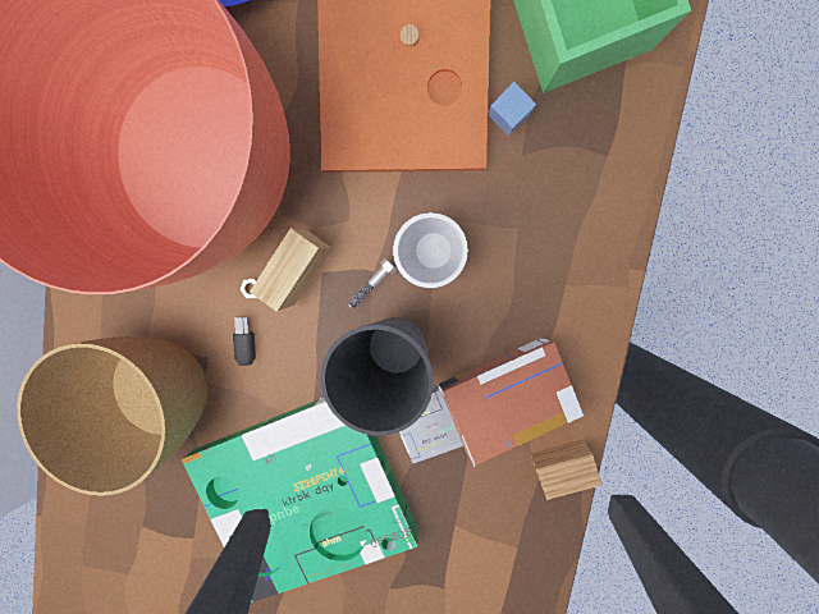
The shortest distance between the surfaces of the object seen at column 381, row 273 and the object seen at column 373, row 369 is 23 millimetres.
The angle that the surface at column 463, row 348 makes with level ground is 0 degrees.
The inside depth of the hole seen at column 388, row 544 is 13 millimetres.
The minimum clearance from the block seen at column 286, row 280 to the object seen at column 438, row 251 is 63 millimetres.
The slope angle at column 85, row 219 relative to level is 74 degrees.
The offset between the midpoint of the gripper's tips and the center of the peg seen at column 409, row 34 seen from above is 244 millimetres.
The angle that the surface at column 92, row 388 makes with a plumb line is 15 degrees.
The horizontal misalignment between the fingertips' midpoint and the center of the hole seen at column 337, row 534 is 207 millimetres.
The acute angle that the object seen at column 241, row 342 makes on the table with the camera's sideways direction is 89 degrees.
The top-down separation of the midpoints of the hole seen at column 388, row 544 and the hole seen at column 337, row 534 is 47 millimetres.
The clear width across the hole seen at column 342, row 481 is 10 millimetres.
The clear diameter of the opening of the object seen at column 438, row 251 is 47 millimetres.
